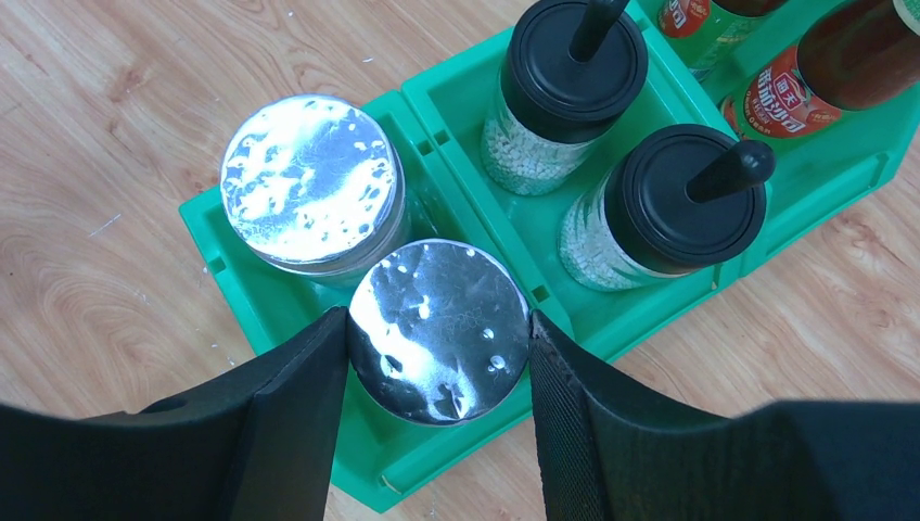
Prompt: Estimate how much forward motion is left before the fingertips come level with the silver-lidded jar @ 311,168.
[A] 5.0 cm
[B] 3.4 cm
Response: B

Prompt: to reach the silver-lidded jar @ 311,168 do the jaws go right?
[A] Yes
[B] No
Response: B

